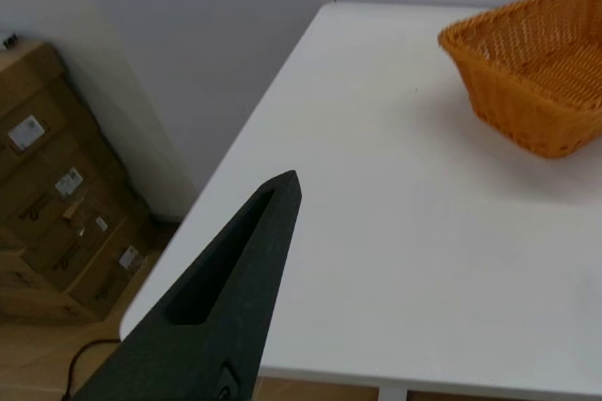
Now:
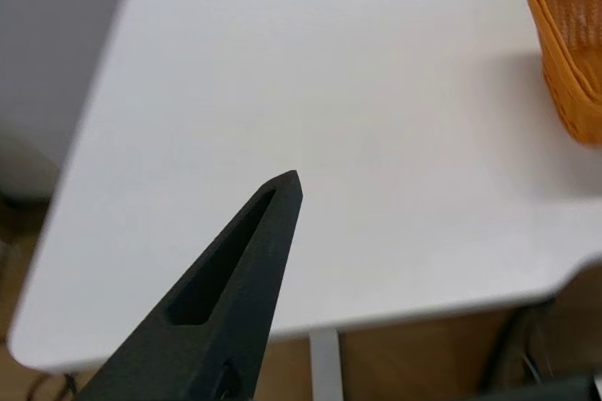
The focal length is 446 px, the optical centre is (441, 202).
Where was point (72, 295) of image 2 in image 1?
hidden
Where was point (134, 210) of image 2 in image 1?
hidden
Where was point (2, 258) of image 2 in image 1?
[133, 265]
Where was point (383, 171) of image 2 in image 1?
[503, 227]
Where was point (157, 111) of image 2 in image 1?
[298, 138]
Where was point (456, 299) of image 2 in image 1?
[572, 384]
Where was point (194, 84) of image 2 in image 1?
[335, 120]
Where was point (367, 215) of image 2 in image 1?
[480, 269]
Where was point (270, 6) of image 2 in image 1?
[416, 65]
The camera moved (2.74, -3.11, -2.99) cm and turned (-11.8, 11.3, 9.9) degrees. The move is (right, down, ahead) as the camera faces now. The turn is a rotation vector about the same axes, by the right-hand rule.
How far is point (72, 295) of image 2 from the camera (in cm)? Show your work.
In image 1: hidden, so can't triangulate
Estimated depth ≈ 32.4 cm
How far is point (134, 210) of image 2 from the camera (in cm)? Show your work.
In image 1: hidden, so can't triangulate
Estimated depth ≈ 36.6 cm
